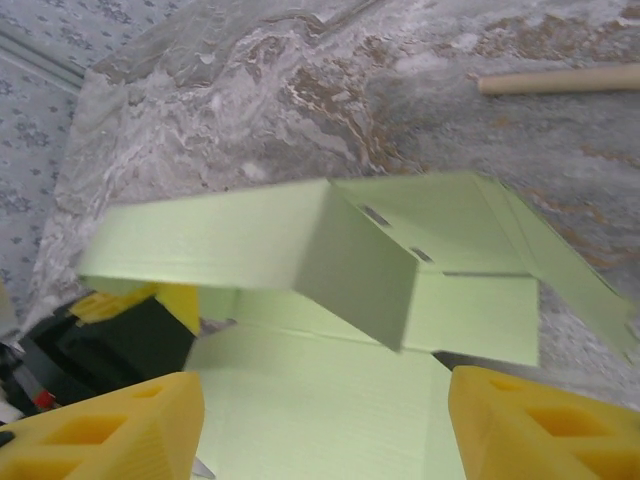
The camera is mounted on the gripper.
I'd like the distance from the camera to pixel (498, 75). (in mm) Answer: 224mm
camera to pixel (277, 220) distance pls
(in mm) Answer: 121mm
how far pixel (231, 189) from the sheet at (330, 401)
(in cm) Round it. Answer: 21cm
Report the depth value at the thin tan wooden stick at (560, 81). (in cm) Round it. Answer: 20cm
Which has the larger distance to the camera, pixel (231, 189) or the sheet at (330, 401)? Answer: pixel (231, 189)
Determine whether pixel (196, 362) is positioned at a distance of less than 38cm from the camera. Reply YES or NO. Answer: YES
